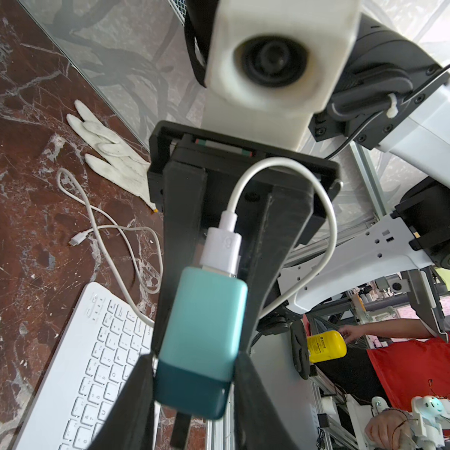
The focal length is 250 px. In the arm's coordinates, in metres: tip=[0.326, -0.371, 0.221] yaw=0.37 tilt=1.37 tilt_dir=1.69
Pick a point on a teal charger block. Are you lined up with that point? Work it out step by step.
Teal charger block: at (200, 345)
Going straight down, the gripper lands at: (195, 366)
Error right in the image ~ -0.010 m
Error up in the image ~ 0.002 m
Image right, in the arm's axes = (cos(yaw), sin(yaw)) = (cos(0.37), sin(0.37)) = (0.932, 0.362)
Image up, in the arm's axes = (-sin(yaw), cos(yaw)) = (-0.362, 0.932)
Move = error right * image right + error up * image up = -0.010 * (0.932, 0.362) + 0.002 * (-0.362, 0.932) = (-0.010, -0.002) m
New position = tip + move = (0.326, -0.371) + (-0.010, -0.002) = (0.316, -0.373) m
Distance to move = sqrt((-0.010)**2 + (-0.002)**2) = 0.010 m
Lined up (within 0.02 m)? 0.010 < 0.02, so yes
